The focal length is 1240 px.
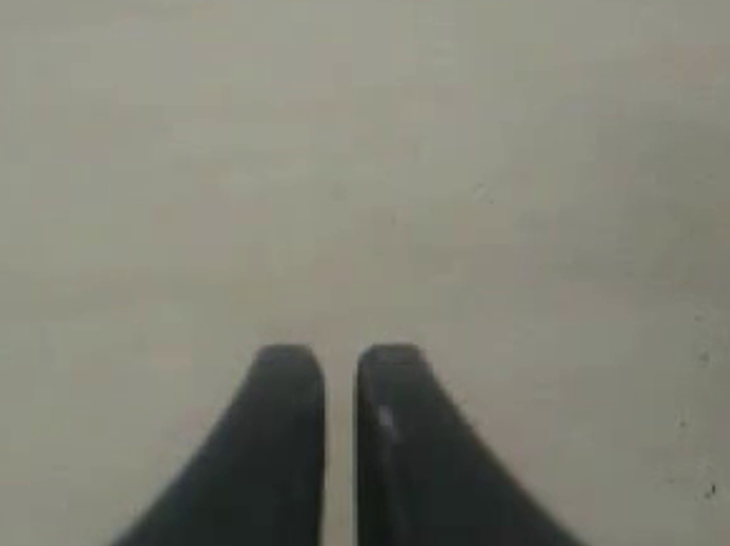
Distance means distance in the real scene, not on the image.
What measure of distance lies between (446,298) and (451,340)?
0.02m

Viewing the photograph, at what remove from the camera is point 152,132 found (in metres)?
0.51

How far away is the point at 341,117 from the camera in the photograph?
507 millimetres

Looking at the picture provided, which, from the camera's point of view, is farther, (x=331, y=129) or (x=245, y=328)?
(x=331, y=129)

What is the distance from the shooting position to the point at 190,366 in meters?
0.40

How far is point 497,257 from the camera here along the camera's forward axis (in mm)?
425

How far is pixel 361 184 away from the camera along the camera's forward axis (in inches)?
18.43

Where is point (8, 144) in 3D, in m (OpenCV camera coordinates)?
(-0.149, -0.054, 0.514)

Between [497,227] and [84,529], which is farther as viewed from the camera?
[497,227]

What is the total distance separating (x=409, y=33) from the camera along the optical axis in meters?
0.56

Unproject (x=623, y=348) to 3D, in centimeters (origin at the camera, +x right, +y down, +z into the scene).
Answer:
(7.9, 2.3, 38.5)

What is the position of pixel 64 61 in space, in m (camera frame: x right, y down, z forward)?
(-0.140, -0.098, 0.569)

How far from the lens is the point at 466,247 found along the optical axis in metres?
0.43

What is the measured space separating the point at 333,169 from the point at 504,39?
0.12 metres

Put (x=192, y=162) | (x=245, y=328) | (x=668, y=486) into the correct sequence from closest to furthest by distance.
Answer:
(x=668, y=486), (x=245, y=328), (x=192, y=162)

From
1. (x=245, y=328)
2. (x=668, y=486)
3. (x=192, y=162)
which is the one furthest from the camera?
(x=192, y=162)

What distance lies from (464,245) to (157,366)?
11.3cm

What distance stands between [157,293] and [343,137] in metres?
0.11

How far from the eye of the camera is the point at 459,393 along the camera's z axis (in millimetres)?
377

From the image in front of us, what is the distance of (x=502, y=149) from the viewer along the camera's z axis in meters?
0.48

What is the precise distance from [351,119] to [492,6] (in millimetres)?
114

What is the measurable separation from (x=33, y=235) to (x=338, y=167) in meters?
0.12
